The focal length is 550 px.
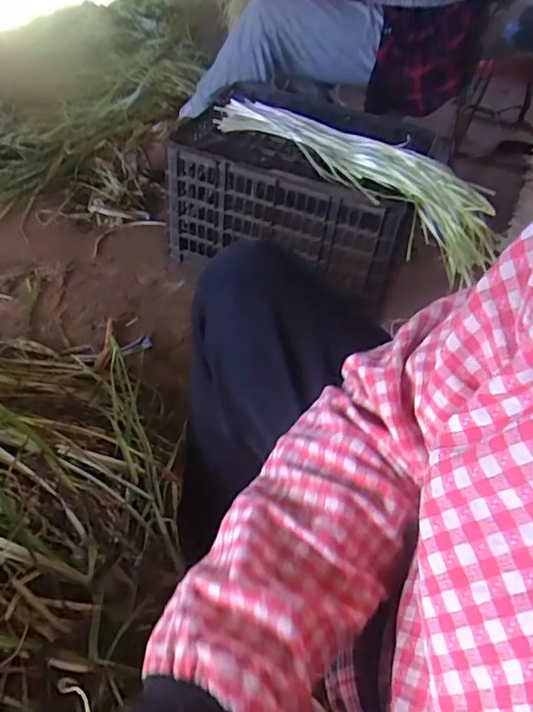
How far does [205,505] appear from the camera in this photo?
2.725 ft

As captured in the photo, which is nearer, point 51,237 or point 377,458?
point 377,458

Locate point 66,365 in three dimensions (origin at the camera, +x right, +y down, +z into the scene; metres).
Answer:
(-0.349, 0.017, 0.965)

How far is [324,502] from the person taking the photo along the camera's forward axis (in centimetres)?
31.3

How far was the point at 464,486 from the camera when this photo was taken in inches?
8.80

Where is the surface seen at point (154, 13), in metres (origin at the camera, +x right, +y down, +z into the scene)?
(-0.429, -1.307, 2.119)

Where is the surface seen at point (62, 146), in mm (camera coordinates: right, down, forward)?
(-507, -521, 1378)

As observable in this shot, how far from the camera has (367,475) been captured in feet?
1.049

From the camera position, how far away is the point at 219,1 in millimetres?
1652

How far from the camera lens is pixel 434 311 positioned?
0.355m

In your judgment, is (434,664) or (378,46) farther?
(378,46)

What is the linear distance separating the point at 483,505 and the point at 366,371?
5.18 inches

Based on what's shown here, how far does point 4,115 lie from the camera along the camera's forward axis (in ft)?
5.380

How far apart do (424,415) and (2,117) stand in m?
1.750

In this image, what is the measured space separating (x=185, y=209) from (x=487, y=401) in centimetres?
100.9

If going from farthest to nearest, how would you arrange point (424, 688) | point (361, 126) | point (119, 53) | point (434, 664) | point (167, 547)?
point (119, 53) → point (361, 126) → point (167, 547) → point (424, 688) → point (434, 664)

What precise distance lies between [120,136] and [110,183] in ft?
0.380

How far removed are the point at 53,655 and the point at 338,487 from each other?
1.051ft

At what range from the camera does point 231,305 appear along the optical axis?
0.480 m

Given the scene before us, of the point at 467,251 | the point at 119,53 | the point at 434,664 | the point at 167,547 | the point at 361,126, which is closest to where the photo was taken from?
the point at 434,664

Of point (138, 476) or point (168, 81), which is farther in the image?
point (168, 81)

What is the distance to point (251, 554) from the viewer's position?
29.0 cm
